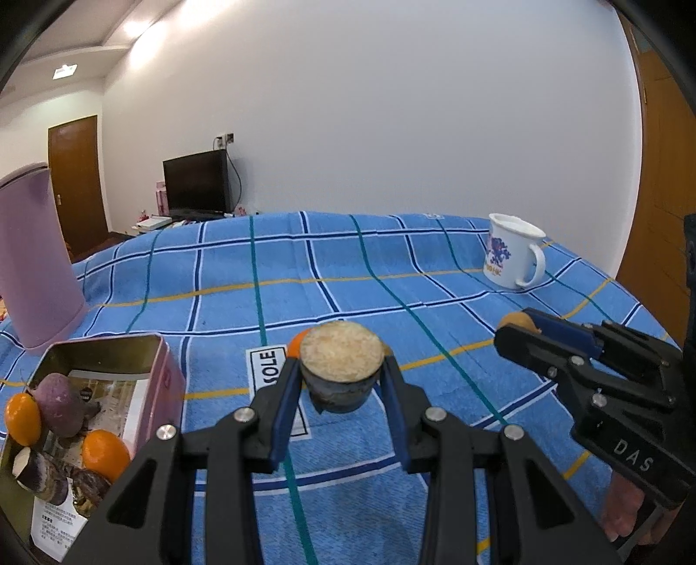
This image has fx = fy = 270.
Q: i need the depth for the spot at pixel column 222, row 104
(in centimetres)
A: 135.2 centimetres
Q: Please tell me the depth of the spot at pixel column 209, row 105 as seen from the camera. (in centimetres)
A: 138.8 centimetres
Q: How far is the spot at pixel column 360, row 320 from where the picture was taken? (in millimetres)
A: 267 millimetres
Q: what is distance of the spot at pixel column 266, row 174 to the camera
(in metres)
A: 1.501 metres
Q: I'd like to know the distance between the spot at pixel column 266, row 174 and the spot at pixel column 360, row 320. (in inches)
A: 60.8 inches
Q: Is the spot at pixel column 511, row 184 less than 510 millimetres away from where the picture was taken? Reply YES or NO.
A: NO
